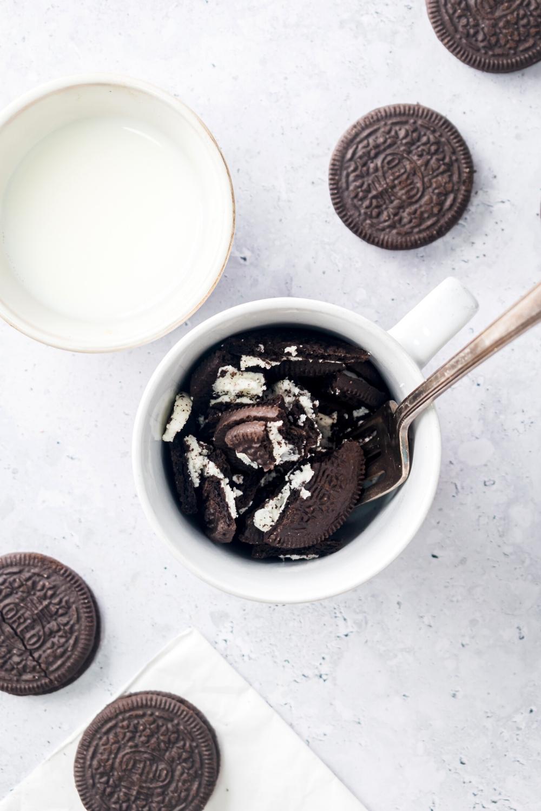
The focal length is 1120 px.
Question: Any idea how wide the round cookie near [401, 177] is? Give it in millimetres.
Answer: Roughly 47 millimetres.

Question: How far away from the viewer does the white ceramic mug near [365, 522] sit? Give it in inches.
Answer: Roughly 13.0 inches.

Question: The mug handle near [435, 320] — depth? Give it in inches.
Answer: Roughly 11.8 inches.

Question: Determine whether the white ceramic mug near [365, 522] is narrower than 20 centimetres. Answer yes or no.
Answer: Yes.

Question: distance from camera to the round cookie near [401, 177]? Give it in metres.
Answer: Roughly 0.375 metres.

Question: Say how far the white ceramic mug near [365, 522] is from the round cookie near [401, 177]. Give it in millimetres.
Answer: Roughly 121 millimetres.

